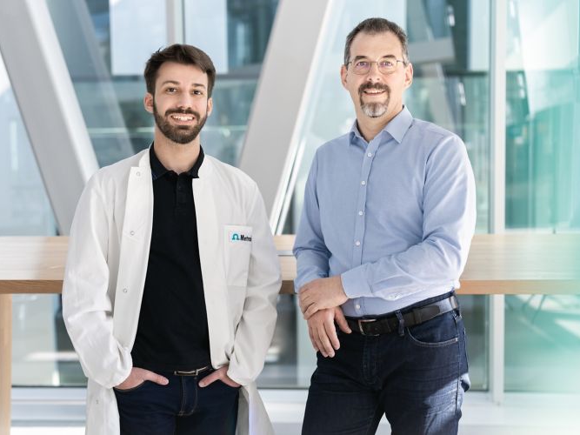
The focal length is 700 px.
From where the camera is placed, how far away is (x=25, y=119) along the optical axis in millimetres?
3669

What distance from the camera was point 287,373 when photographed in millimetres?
4316

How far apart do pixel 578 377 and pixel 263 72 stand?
231 centimetres

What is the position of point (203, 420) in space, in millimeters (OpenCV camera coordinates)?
(-238, 555, 1910)

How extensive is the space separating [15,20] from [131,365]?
243 cm

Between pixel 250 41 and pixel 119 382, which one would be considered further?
pixel 250 41

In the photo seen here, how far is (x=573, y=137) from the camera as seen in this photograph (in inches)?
69.7

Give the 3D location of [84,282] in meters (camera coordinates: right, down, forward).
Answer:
(-0.52, 0.17, 1.78)

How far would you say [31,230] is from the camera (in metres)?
4.33

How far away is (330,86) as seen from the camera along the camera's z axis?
163 inches

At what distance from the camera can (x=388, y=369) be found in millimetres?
1806

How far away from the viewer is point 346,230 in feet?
6.13

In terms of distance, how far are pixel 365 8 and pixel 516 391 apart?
241 cm

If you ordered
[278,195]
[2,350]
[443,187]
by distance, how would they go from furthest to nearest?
[278,195] > [2,350] > [443,187]

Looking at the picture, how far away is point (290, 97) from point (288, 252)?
1188 millimetres

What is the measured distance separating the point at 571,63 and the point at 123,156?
2.57 m

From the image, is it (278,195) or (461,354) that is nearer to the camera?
(461,354)

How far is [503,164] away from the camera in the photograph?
3.85 metres

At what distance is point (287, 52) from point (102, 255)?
6.56ft

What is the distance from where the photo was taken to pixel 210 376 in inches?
73.7

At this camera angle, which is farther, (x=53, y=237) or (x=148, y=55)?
(x=148, y=55)

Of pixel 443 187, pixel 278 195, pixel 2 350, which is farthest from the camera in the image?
pixel 278 195

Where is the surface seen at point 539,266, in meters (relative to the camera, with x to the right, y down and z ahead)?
(0.80, 0.16, 2.24)
